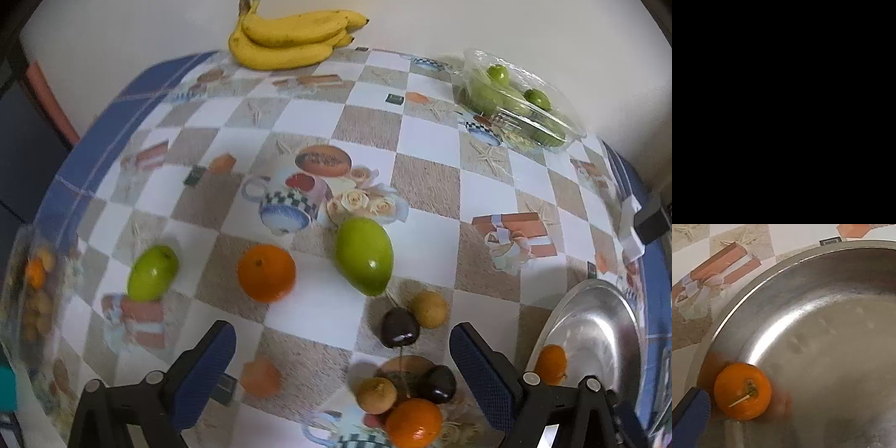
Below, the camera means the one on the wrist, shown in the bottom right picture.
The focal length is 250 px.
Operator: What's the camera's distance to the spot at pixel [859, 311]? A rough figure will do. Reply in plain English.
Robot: Depth: 18 cm.
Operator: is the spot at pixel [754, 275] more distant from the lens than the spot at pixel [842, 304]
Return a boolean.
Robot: true
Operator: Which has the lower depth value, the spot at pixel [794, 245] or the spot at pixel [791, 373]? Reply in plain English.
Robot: The spot at pixel [791, 373] sits closer.
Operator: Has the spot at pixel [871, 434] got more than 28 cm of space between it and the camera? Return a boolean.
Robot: false
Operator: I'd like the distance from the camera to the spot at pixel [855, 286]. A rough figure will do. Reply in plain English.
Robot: 18 cm or so.
